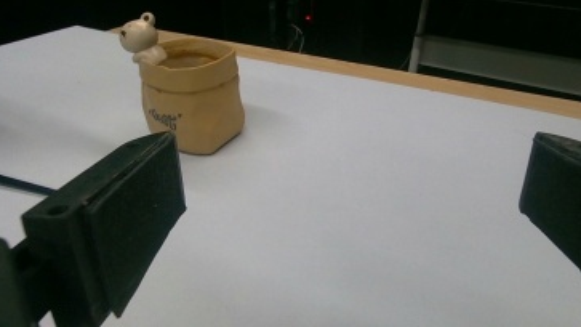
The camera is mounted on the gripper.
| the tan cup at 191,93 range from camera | 25.6 centimetres |
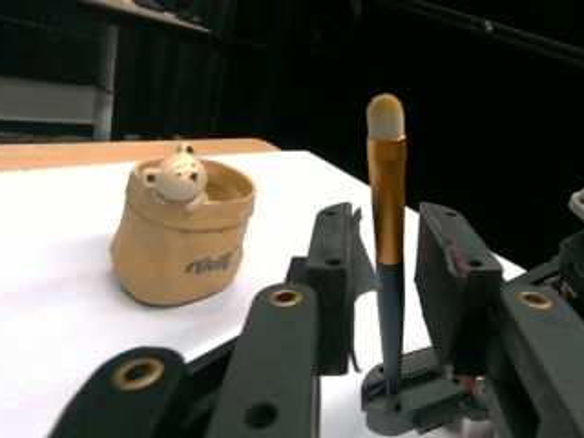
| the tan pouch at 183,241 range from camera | 23.6 centimetres |
